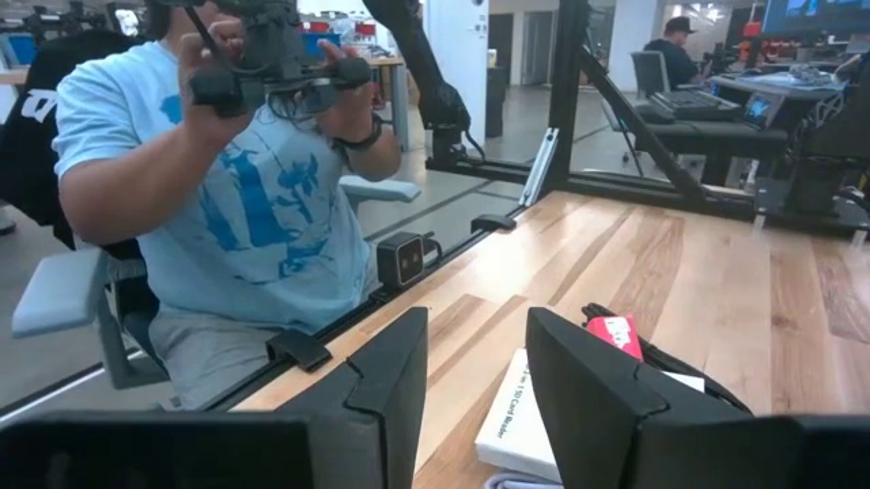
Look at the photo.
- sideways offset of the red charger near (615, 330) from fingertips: 0.122 metres right
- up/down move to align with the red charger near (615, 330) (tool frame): 0.118 metres down
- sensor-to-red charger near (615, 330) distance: 0.328 metres
